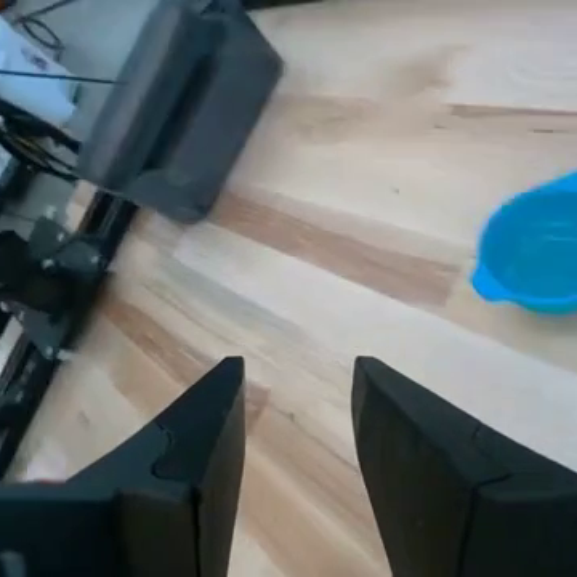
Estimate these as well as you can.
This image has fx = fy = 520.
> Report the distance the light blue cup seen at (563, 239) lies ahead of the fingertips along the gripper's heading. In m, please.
0.146 m
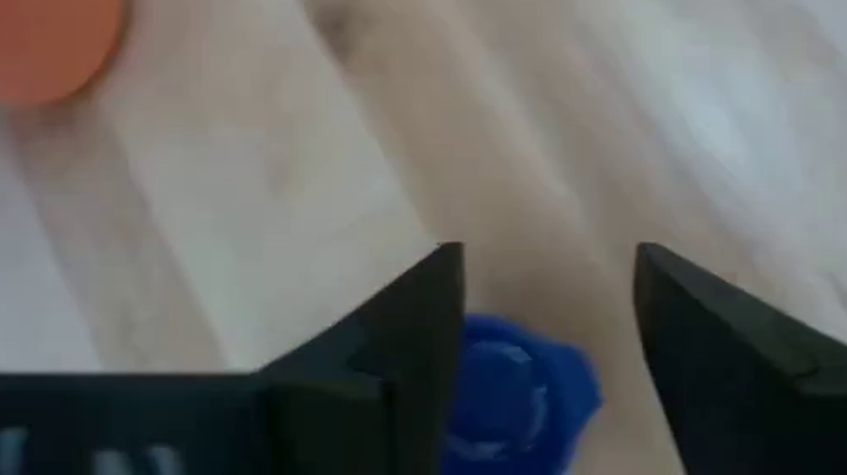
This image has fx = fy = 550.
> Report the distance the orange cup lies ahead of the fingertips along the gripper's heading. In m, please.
0.089 m
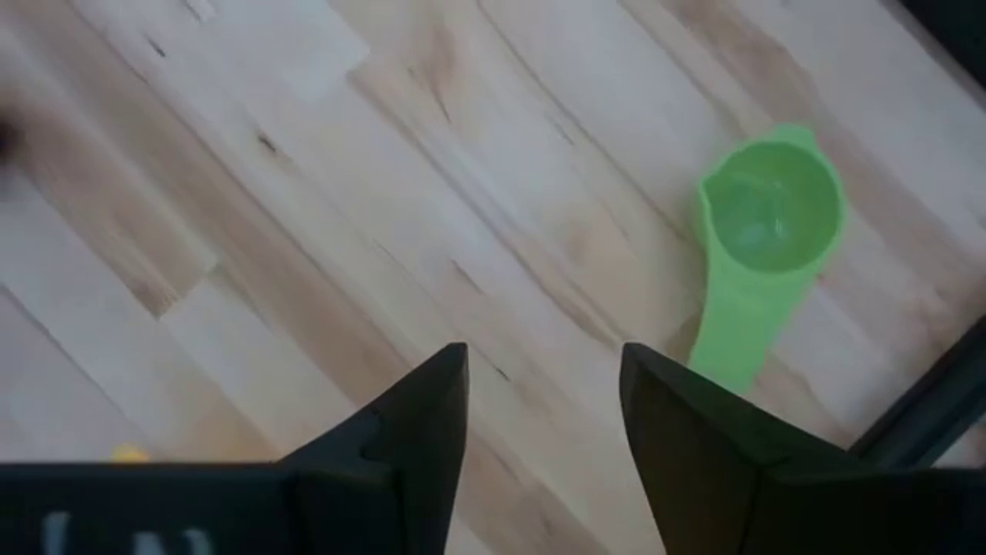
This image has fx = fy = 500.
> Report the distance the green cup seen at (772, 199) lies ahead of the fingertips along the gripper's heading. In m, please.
0.156 m
